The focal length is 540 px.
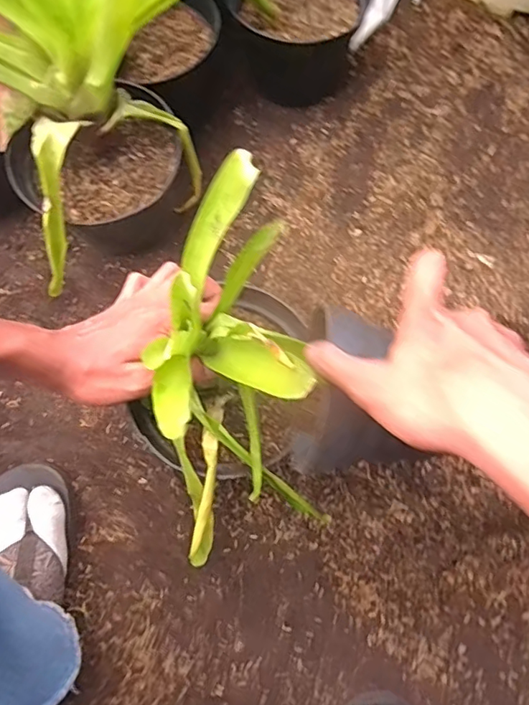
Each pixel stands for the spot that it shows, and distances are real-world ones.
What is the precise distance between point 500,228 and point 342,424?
12.92 inches

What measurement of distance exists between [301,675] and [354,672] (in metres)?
0.05

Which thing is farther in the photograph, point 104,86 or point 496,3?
point 496,3

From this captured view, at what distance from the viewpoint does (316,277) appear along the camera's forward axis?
616mm

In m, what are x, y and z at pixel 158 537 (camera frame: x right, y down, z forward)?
(-0.110, 0.190, 0.561)

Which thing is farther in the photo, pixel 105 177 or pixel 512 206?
pixel 512 206

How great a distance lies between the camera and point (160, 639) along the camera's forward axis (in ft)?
1.76

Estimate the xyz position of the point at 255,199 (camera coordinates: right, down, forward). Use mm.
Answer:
(-12, -195, 675)

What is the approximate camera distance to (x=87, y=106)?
0.48 m

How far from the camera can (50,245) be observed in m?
0.52

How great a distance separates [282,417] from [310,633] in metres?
0.23

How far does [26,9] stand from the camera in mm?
406

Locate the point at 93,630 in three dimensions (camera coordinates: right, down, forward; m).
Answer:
(-0.167, 0.270, 0.534)

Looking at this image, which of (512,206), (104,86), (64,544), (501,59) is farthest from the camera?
(501,59)

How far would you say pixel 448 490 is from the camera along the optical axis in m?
0.50

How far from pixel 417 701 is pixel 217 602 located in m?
0.21

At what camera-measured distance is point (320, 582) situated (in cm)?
56.0

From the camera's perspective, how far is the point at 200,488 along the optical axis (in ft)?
1.48

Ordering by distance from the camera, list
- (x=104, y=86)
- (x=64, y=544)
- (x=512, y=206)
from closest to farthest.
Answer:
(x=104, y=86) → (x=64, y=544) → (x=512, y=206)

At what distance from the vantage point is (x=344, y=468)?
0.56 metres

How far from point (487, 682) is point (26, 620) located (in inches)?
17.19

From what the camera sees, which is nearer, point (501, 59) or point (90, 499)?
point (90, 499)

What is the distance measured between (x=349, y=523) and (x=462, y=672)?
17.8cm
